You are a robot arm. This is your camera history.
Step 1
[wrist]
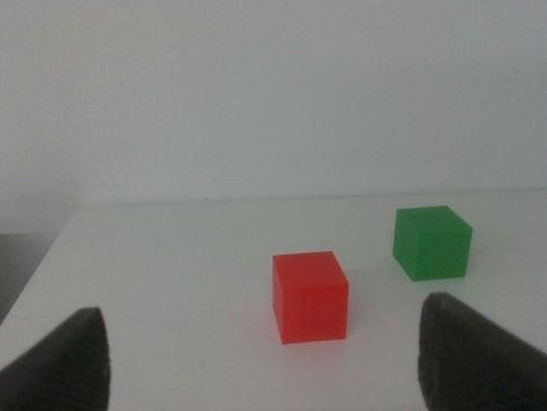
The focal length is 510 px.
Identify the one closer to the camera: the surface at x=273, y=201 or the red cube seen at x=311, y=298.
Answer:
red cube seen at x=311, y=298
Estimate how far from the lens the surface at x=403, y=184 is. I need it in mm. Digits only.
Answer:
669
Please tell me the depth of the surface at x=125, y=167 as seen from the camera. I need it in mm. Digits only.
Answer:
635
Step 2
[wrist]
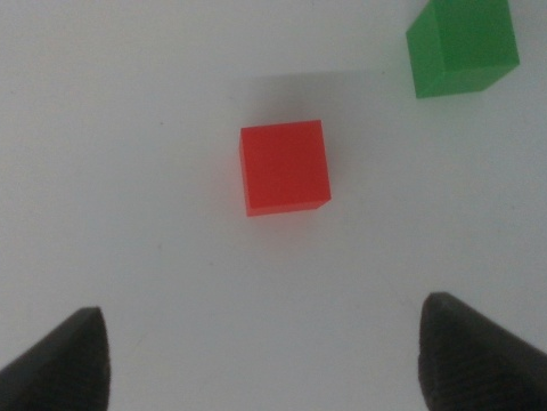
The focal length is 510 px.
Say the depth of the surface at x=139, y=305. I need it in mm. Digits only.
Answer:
341
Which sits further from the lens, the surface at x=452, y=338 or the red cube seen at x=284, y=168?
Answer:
red cube seen at x=284, y=168
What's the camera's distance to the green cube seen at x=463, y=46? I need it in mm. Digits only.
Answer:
326
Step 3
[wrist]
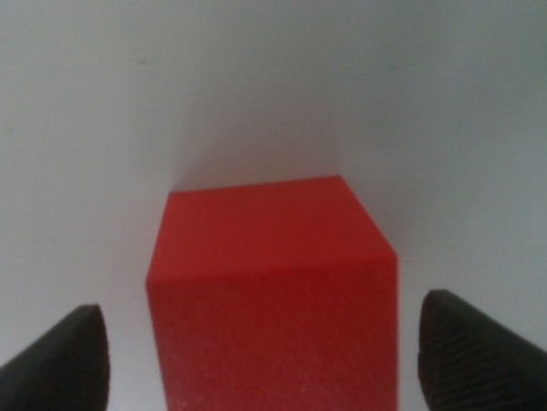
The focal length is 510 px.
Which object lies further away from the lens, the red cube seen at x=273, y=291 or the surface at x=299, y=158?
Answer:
surface at x=299, y=158
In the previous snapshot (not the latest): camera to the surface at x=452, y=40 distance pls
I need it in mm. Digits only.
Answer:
326
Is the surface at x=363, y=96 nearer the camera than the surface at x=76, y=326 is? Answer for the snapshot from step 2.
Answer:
No
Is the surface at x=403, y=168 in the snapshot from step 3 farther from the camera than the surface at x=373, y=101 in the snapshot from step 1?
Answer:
No
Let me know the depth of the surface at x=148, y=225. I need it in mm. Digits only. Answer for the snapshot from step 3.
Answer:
151
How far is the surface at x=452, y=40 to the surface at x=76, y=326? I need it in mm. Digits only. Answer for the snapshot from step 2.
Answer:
298
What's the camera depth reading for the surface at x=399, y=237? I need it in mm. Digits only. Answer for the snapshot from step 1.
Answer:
502
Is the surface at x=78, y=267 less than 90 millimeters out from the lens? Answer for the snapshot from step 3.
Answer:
No
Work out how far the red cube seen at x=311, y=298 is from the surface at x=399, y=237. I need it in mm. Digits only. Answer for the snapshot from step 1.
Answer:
157
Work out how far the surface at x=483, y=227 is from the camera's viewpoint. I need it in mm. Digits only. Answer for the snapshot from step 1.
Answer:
581
